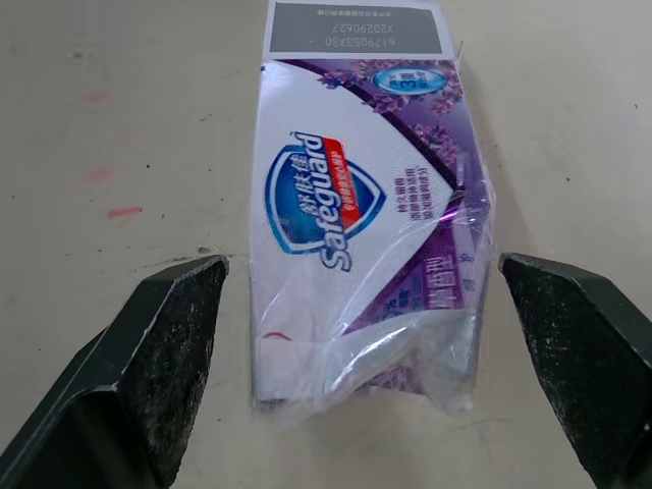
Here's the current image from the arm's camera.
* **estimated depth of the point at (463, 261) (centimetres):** 9
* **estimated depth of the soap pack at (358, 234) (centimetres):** 9
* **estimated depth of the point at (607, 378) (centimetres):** 6
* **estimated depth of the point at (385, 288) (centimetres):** 9
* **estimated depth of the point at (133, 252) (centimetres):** 12
